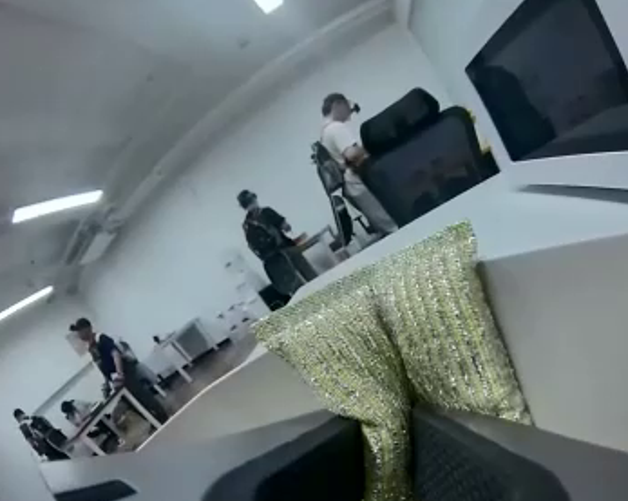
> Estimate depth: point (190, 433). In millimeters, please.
148
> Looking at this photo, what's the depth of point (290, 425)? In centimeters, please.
8.6
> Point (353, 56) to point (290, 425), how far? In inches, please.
161.7
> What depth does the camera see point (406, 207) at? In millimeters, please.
1093
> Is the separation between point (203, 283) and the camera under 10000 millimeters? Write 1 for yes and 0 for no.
1
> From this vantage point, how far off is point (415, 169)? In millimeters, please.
1056
